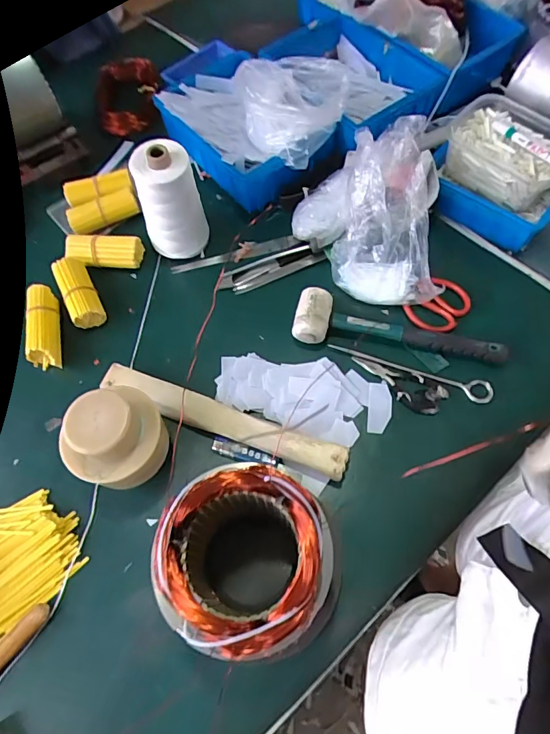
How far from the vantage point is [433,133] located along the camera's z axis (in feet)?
2.50

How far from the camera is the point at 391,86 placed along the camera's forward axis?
0.78 meters

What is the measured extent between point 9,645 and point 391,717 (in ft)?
1.34

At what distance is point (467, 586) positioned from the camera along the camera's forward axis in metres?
0.42

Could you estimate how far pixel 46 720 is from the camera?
0.46 m

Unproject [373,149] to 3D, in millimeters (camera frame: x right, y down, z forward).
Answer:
(129, -286, 589)

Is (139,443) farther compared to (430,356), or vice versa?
(430,356)

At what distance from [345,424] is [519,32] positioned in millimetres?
789

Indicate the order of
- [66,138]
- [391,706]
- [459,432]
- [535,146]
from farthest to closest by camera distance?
[66,138], [535,146], [459,432], [391,706]

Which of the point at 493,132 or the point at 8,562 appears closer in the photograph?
the point at 8,562

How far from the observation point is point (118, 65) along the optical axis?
79.6 cm

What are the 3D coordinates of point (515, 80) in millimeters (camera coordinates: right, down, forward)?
(390, -464, 727)

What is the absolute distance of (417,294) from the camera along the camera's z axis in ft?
2.08

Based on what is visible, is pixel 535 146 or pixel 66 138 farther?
pixel 66 138

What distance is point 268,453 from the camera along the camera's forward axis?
1.836ft

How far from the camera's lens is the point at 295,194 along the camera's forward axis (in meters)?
0.72

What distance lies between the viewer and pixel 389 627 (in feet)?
1.78

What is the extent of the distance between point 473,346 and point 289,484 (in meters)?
0.35

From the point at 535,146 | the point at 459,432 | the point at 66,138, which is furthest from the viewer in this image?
the point at 66,138

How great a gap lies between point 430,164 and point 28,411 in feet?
2.10

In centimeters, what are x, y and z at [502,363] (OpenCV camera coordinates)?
(30.0, -0.5, 59.2)

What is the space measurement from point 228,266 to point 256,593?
1.475 ft

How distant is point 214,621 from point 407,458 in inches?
12.56
